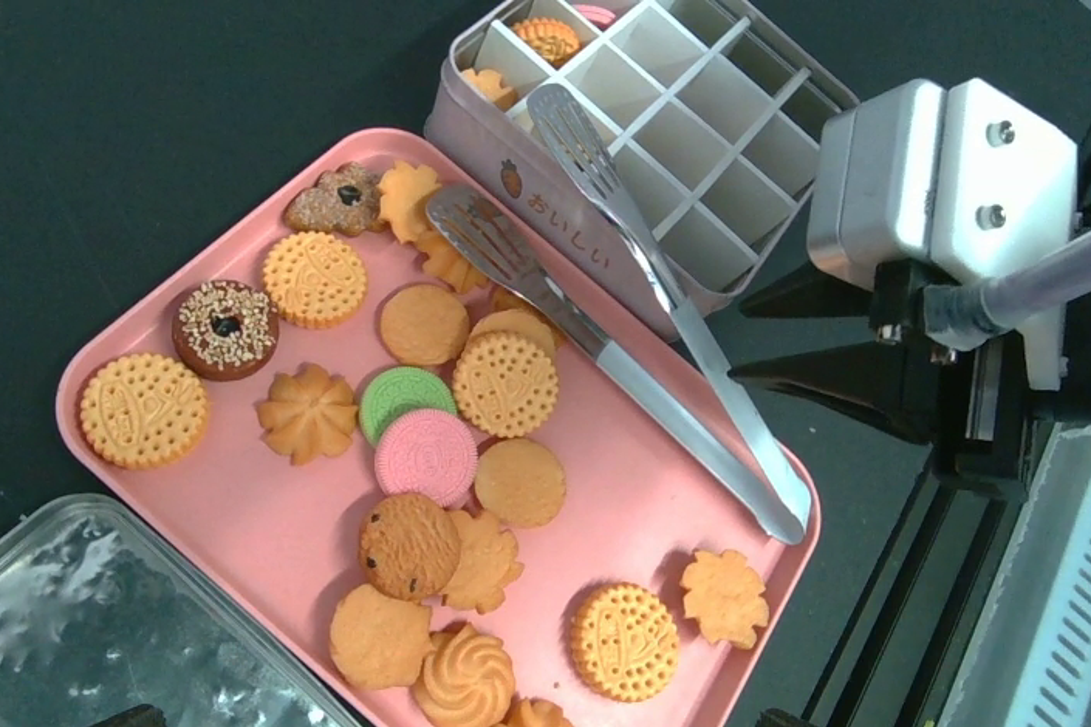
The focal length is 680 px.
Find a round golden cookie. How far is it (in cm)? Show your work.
Pixel: (143, 395)
Endpoints: (79, 410), (208, 410)
Span in pixels = 208 - 79 = 129 px
Physical span ~ 4.8 cm
Distance from the camera = focal length * physical span / span in pixels = 680 * 4.8 / 129 = 25.3 cm
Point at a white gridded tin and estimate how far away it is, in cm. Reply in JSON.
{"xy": [707, 96], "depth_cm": 36.6}
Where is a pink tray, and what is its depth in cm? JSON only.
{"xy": [256, 517], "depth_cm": 27.6}
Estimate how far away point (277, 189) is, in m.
0.330
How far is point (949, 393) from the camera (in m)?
0.188
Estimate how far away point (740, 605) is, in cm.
30.1
